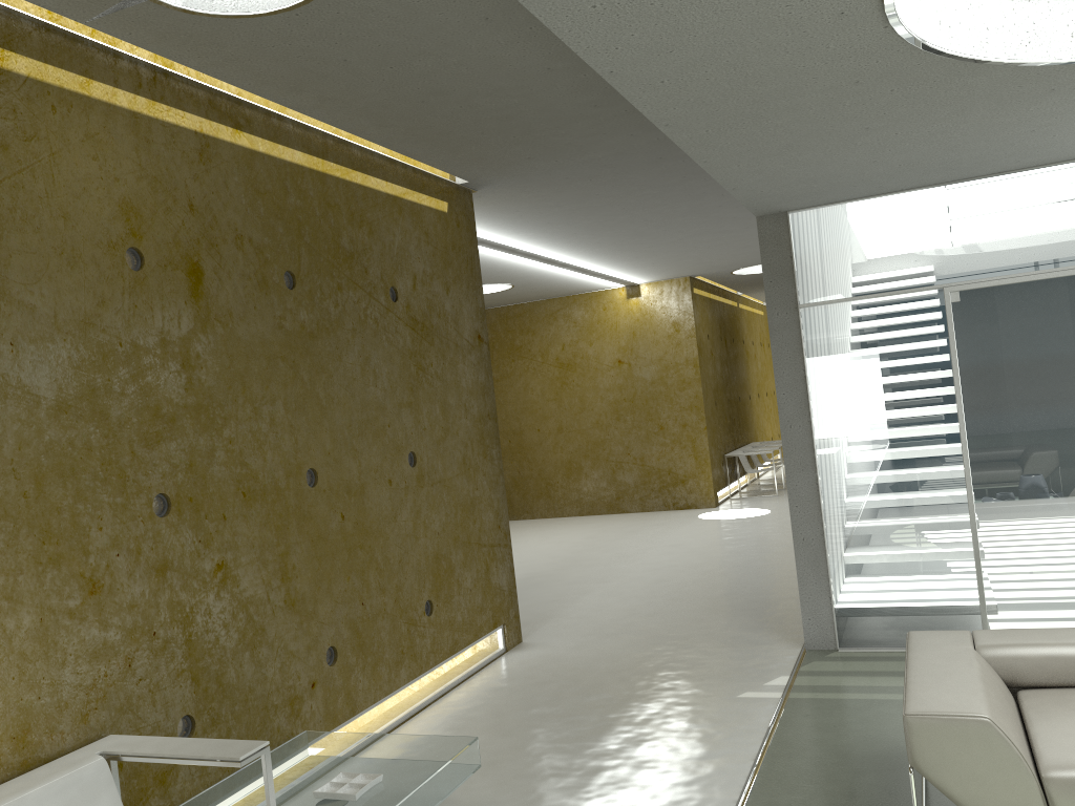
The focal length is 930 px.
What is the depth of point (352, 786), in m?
3.538
